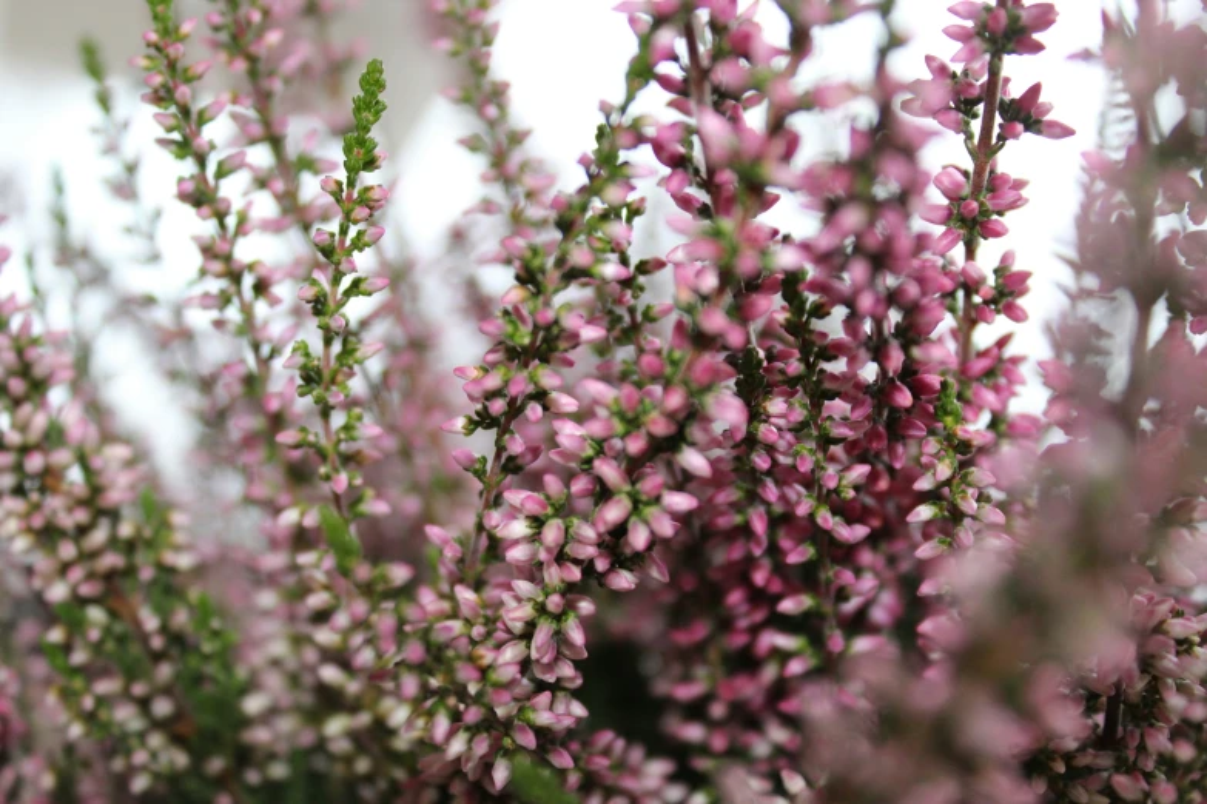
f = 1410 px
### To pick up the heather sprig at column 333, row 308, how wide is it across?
1.1 cm.

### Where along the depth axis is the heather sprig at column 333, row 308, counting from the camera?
19.8 cm.

